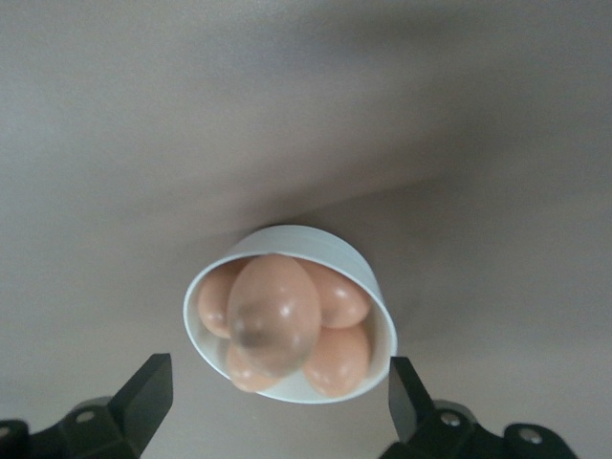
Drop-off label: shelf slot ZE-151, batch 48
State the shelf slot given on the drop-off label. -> Slot ZE-151
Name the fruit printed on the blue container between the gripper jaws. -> The container is white, not blue, and no fruit is printed on it.
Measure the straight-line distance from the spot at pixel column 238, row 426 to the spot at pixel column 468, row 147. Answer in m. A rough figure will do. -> 0.32
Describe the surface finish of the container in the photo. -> The container has a plain, smooth white surface.
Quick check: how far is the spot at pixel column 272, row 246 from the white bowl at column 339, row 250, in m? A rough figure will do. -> 0.04
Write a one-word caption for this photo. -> Eggs
